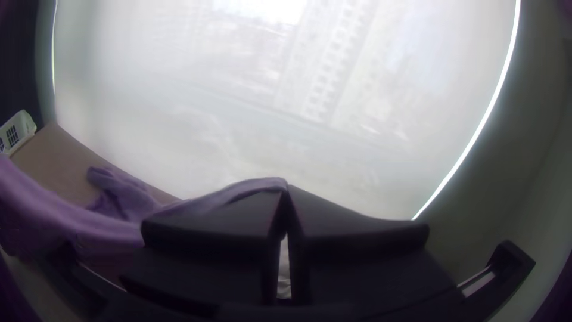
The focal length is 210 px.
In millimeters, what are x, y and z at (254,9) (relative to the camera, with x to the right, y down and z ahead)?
(-70, -278, 383)

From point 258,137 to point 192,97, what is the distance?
213 mm

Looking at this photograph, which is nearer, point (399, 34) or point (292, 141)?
point (399, 34)

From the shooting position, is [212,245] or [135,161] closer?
[212,245]

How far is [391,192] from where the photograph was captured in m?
0.602

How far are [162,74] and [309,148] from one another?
1.507ft

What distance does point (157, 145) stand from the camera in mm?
585

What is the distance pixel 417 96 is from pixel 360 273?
53.0cm

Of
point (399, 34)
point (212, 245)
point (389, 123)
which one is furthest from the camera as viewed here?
point (389, 123)

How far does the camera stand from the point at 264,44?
42.3 centimetres

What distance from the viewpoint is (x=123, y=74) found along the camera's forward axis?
47.3 centimetres

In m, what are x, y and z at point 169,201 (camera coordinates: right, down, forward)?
(-0.293, 0.163, 0.433)

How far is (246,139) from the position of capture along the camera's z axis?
0.557 m

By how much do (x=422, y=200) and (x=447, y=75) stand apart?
1.488ft

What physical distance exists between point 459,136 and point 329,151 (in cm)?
43.0

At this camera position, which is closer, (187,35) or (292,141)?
(187,35)

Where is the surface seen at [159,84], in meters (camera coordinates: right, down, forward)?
(-0.364, -0.148, 0.490)

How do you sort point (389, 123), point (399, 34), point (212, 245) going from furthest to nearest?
point (389, 123) > point (399, 34) > point (212, 245)

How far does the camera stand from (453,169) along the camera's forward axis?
0.522m

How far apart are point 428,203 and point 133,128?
43.62 inches

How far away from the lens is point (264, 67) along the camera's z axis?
1.479 feet

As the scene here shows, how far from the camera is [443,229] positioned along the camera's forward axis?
538 millimetres

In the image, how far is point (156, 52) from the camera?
1.445 ft
